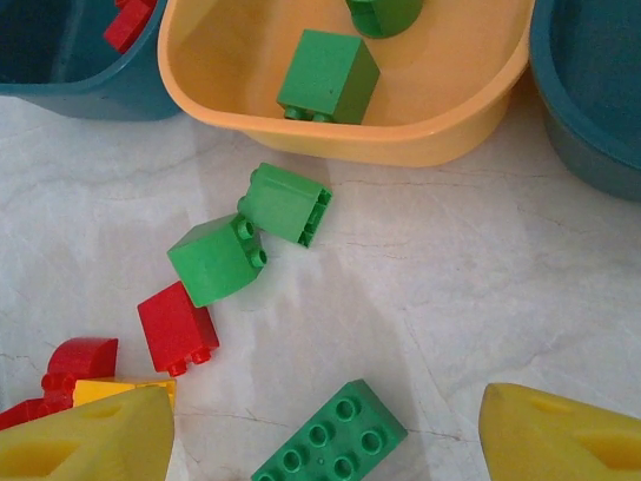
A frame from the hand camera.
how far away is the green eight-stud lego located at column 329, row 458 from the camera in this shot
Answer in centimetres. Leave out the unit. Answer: 19.4
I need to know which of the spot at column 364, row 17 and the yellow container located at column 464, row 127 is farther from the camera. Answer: spot at column 364, row 17
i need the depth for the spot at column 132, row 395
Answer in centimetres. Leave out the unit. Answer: 8.4
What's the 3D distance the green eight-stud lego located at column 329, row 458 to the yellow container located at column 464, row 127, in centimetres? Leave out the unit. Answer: 14.3
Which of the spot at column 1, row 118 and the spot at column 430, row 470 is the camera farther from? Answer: spot at column 1, row 118
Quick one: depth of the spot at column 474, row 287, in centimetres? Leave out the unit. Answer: 20.4
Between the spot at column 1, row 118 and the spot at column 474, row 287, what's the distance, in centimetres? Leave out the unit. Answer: 36.2
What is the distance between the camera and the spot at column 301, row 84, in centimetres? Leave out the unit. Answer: 21.5
